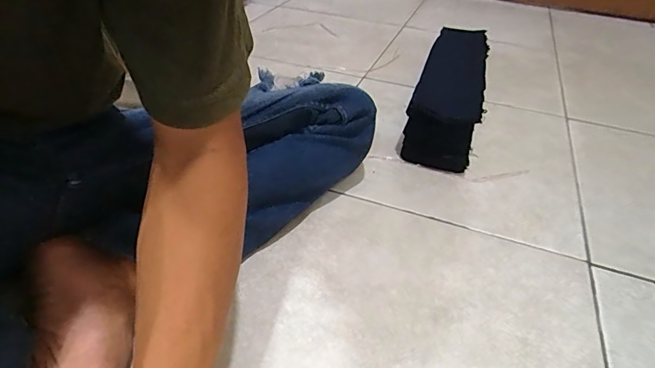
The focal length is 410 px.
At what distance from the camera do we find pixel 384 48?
1054 millimetres

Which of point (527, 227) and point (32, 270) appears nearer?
point (32, 270)

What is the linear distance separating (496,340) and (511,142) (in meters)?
0.428

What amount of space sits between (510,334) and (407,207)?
0.673ft

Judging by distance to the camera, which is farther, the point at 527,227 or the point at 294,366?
the point at 527,227

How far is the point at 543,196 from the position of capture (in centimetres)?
58.1

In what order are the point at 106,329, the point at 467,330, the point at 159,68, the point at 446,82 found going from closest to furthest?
the point at 159,68 < the point at 106,329 < the point at 467,330 < the point at 446,82

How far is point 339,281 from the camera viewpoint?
445 millimetres

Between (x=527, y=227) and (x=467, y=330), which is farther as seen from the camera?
(x=527, y=227)

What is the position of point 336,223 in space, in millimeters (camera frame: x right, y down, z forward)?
(11, 51, 520)

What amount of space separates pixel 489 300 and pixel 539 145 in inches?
14.93

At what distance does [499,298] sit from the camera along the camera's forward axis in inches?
17.12

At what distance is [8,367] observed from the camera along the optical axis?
25.6cm

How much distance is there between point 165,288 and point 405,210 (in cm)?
36.0

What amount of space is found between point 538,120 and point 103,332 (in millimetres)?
744

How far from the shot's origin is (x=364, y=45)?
108.0cm

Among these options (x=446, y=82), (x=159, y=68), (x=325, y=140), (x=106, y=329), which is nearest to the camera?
(x=159, y=68)

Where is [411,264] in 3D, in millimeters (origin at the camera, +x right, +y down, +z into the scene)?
(97, 94, 475)

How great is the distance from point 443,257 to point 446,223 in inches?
2.20

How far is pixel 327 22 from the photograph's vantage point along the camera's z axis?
1.190 meters

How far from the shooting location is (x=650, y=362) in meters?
0.389

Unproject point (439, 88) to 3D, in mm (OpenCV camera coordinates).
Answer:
(178, -151, 668)

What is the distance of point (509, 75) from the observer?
963 mm
